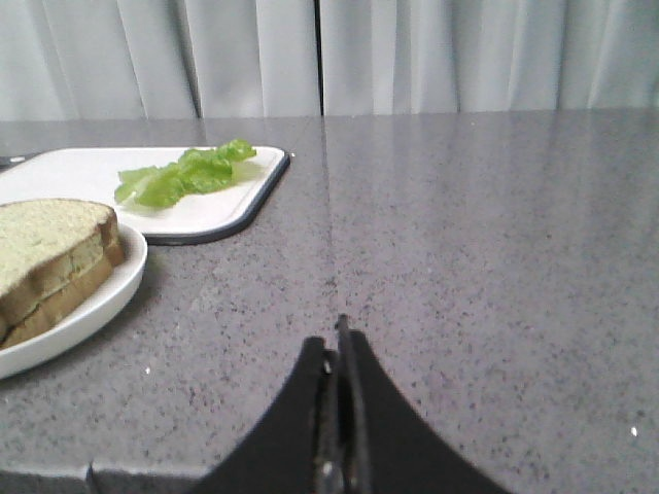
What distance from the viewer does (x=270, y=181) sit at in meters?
0.493

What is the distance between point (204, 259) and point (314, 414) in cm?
30.0

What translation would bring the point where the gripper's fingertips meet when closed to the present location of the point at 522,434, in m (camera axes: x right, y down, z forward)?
(0.079, 0.051, 0.097)

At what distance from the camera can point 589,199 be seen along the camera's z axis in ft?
1.425

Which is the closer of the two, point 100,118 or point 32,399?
point 32,399

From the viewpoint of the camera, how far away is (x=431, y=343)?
0.886 feet

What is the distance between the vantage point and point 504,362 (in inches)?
10.00

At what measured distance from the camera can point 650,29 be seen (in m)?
0.665

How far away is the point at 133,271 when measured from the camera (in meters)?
0.341

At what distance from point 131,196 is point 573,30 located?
60.3 cm

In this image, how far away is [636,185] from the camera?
456 mm

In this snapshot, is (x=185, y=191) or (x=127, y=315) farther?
(x=185, y=191)

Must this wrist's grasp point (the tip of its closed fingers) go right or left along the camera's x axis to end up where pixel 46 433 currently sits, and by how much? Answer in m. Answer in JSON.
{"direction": "left", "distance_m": 0.127}

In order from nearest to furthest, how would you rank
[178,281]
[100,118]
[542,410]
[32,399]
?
1. [542,410]
2. [32,399]
3. [178,281]
4. [100,118]

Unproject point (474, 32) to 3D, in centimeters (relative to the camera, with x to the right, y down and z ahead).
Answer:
(20.1, -27.6, 69.6)

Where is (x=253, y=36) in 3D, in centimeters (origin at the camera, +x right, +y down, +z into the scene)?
(-10.6, -29.1, 74.7)

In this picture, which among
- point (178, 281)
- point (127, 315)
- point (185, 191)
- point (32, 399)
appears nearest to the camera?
point (32, 399)

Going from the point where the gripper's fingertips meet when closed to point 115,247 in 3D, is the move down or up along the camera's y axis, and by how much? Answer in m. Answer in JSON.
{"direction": "up", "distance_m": 0.023}

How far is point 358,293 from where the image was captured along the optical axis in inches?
12.50

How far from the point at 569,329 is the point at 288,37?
59.2 centimetres

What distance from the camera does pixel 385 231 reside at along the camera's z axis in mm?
397

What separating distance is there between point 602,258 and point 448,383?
17.0 cm

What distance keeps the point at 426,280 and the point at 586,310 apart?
9.2cm

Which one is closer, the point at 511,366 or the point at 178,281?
the point at 511,366

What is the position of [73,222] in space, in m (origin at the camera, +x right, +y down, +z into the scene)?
(-0.168, -0.008, 0.339)

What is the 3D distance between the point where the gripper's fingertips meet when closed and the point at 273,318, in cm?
18.6

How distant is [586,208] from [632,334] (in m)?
0.174
